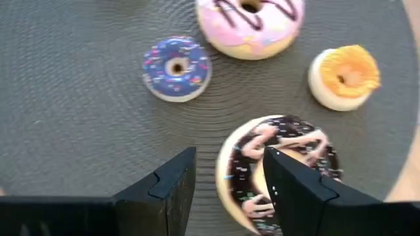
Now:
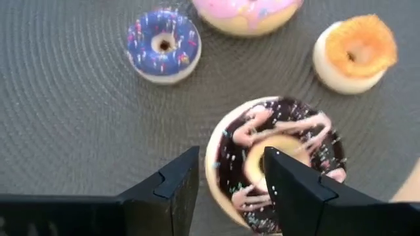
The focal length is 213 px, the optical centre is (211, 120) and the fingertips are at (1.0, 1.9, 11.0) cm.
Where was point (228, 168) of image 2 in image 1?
[238, 179]
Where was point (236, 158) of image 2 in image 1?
[246, 170]
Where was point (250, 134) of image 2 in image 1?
[258, 149]
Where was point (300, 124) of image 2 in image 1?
[300, 139]
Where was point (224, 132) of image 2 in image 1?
[234, 147]
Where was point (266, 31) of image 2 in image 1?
[268, 56]
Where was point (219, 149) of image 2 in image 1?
[230, 163]
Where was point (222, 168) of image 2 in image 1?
[235, 179]
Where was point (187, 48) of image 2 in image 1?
[198, 72]
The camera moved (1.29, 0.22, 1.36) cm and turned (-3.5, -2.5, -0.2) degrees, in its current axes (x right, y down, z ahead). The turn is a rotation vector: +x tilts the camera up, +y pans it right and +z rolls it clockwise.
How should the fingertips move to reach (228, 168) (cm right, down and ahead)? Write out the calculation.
In image 1: (238, 179)
Lens distortion: small
Without the rotation = (238, 179) rotated by (3.5, 2.5, 0.2) degrees = (247, 166)
Disparity in x = 247 − 228 = 19 px
Pixels from centre = 247 − 211 = 36 px
Depth = (focal length × move right − pixels from centre × move ahead) ÷ disparity = (213 × 1.29 − 36 × 1.36) ÷ 19 = (274.77 − 48.96) ÷ 19 = 225.81 ÷ 19 = 11.9 cm
Right of the camera = (x − centre x) × depth ÷ focal length = (228 − 211) × 11.9 ÷ 213 = 0.9 cm
Down from the camera = (y − centre y) × depth ÷ focal length = (168 − 120) × 11.9 ÷ 213 = 2.7 cm
Offset = (right, down, depth) − fingertips = (0.9, 2.7, 11.9) − (1.0, 1.9, 11.0) = (-0.1, 0.8, 0.9) cm
If I closed now, would that point be between the fingertips? maybe
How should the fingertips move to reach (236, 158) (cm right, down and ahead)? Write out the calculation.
In image 1: (246, 170)
Lens distortion: small
Without the rotation = (246, 170) rotated by (3.5, 2.5, 0.2) degrees = (255, 157)
Disparity in x = 255 − 236 = 19 px
Pixels from centre = 255 − 211 = 44 px
Depth = (focal length × move right − pixels from centre × move ahead) ÷ disparity = (213 × 1.29 − 44 × 1.36) ÷ 19 = (274.77 − 59.84) ÷ 19 = 214.93 ÷ 19 = 11.3 cm
Right of the camera = (x − centre x) × depth ÷ focal length = (236 − 211) × 11.3 ÷ 213 = 1.3 cm
Down from the camera = (y − centre y) × depth ÷ focal length = (158 − 120) × 11.3 ÷ 213 = 2.0 cm
Offset = (right, down, depth) − fingertips = (1.3, 2.0, 11.3) − (1.0, 1.9, 11.0) = (0.3, 0.1, 0.3) cm
If I closed now, would that point be between the fingertips? yes
